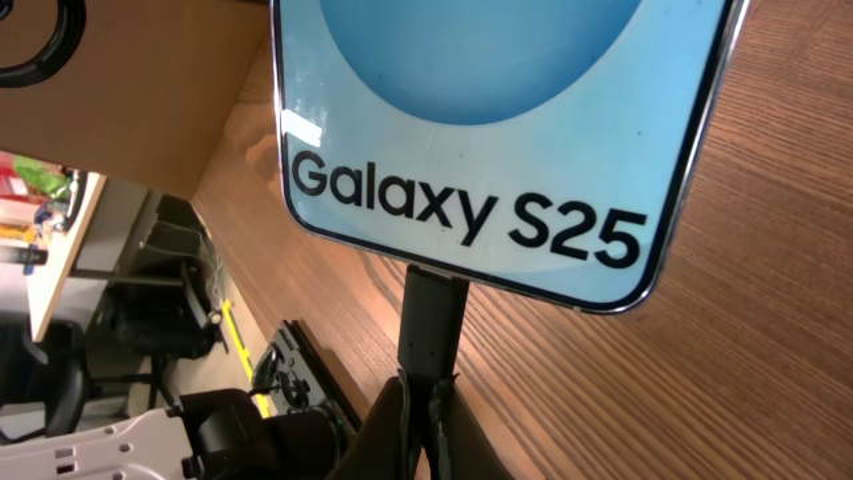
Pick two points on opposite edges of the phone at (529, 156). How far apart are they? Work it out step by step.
Real size ≈ 7.0 cm
Edge pixels: (280, 156), (696, 156)
Size in pixels = 696 - 280 = 416 px
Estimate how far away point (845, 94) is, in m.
0.239
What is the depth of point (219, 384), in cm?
208.8
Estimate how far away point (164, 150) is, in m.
0.689
